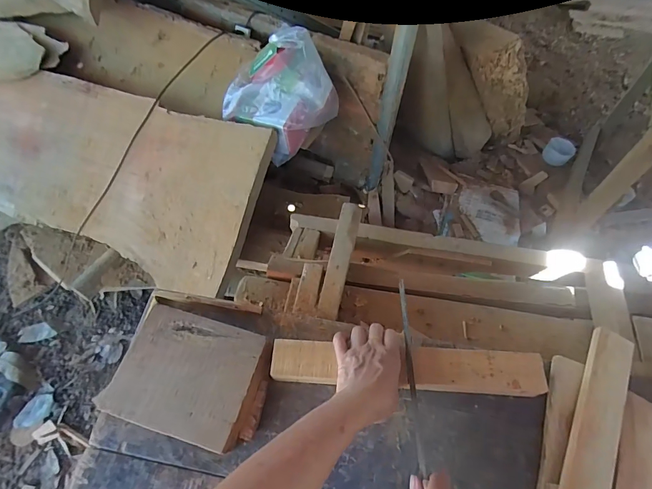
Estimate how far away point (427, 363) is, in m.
0.46
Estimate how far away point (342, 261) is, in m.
0.61
